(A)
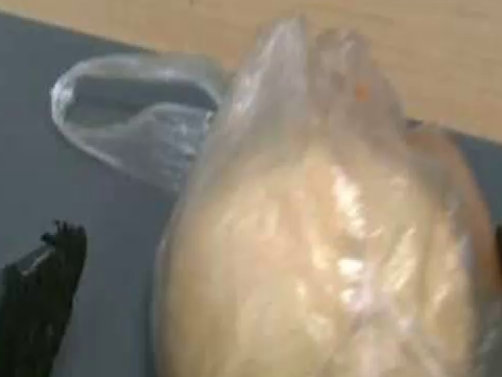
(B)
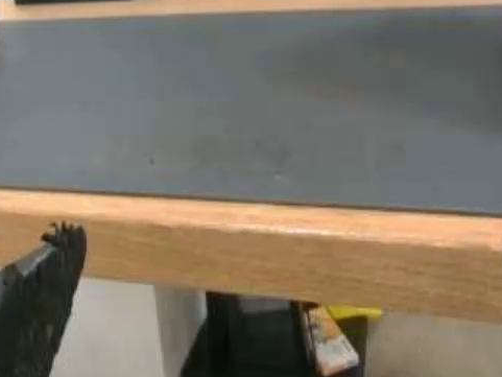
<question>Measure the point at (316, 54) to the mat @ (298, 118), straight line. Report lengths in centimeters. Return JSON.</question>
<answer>{"value_cm": 12.2}</answer>
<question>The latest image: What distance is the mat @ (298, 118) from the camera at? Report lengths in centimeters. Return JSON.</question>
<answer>{"value_cm": 31.7}</answer>
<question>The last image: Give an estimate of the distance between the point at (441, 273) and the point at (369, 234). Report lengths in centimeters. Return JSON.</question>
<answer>{"value_cm": 3.3}</answer>
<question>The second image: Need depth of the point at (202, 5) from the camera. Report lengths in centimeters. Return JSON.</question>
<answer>{"value_cm": 67.6}</answer>
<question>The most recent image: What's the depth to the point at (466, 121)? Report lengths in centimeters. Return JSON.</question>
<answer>{"value_cm": 29.8}</answer>
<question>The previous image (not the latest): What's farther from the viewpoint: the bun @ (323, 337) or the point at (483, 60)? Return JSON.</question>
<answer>{"value": "point at (483, 60)"}</answer>
